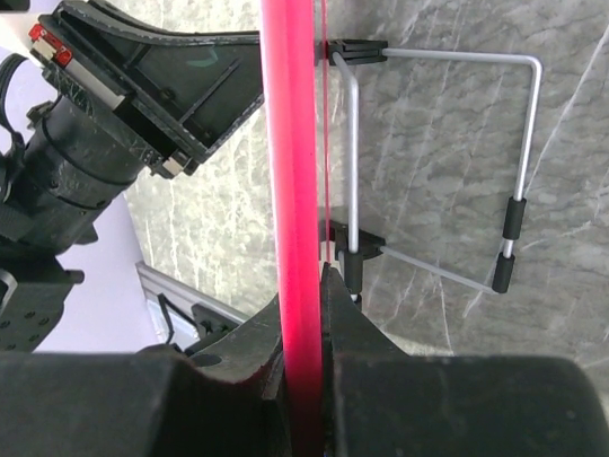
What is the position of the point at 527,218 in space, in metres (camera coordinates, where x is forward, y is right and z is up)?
(0.266, 0.138, 0.006)

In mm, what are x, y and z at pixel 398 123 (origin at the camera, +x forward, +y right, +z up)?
(309, 67, 74)

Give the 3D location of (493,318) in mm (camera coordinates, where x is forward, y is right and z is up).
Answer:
(310, 135, -65)

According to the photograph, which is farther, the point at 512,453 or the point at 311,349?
the point at 311,349

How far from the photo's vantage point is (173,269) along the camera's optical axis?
2.323ft

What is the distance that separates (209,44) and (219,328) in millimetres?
470

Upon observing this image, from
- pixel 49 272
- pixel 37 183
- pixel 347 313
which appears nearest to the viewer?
pixel 347 313

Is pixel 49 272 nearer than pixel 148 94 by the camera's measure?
No

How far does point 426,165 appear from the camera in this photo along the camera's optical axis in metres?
0.304

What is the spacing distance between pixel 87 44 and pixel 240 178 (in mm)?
260

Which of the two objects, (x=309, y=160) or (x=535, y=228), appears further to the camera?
(x=535, y=228)

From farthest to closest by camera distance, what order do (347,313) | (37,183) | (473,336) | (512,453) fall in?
(473,336) > (37,183) > (347,313) > (512,453)

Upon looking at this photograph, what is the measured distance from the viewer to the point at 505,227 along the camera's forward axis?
27.4 centimetres

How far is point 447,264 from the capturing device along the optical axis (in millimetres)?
322

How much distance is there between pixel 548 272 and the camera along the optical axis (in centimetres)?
26.7

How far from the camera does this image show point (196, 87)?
0.240 m

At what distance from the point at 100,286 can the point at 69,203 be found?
580 millimetres

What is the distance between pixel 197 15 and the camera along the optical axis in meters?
0.431

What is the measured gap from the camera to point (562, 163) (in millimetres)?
239

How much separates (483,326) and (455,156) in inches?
5.05

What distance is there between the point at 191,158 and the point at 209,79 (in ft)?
0.142

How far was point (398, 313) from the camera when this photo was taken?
1.237 feet

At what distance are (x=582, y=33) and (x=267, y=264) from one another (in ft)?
1.211
